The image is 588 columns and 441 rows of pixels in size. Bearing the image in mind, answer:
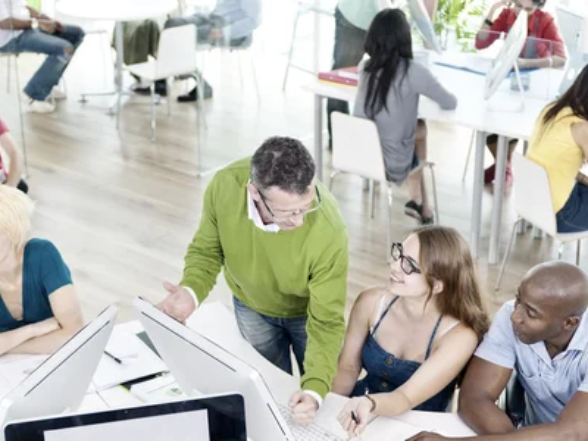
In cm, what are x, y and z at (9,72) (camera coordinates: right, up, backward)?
(-177, 92, -643)

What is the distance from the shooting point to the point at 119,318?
4815mm

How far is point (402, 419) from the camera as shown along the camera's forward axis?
295 centimetres

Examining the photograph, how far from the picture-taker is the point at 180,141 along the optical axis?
7.04 metres

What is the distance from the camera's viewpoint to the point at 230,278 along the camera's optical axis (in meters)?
3.45

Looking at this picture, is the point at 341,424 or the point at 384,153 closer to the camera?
the point at 341,424

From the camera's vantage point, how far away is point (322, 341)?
301 cm

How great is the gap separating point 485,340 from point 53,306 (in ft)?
4.37

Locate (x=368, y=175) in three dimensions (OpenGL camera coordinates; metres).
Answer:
(0.38, 0.23, -5.35)

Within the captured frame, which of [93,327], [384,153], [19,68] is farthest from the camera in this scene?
[19,68]

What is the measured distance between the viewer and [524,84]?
5.67 m

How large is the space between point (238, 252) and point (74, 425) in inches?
42.8

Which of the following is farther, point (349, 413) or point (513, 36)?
point (513, 36)

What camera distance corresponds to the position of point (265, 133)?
699 cm

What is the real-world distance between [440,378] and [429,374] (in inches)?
1.4

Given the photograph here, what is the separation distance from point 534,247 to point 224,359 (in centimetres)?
353

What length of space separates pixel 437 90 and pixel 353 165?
0.57 m

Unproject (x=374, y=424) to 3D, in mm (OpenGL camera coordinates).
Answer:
(223, -567, -2922)

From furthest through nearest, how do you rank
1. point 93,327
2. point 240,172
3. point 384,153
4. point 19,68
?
point 19,68 > point 384,153 > point 240,172 > point 93,327

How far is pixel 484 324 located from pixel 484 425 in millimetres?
335

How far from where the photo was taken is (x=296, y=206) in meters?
2.79

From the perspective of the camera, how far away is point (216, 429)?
7.68 ft

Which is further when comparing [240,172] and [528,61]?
[528,61]
